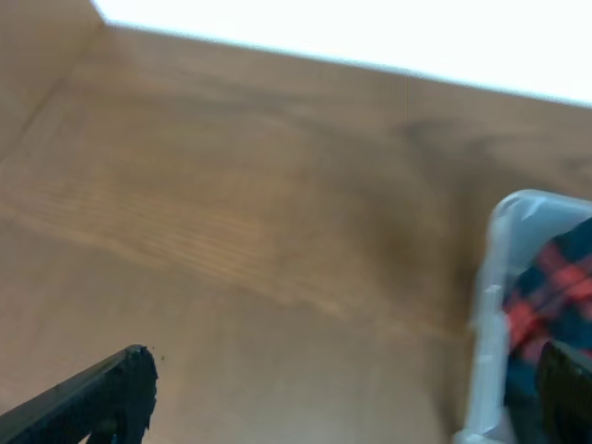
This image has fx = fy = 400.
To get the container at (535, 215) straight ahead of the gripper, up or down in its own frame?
Down
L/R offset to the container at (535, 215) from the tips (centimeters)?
Right 16.1 cm
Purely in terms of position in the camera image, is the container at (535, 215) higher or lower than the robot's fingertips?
Higher
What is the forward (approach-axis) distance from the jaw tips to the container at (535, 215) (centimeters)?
~22.4 cm
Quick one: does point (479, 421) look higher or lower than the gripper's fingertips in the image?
Lower
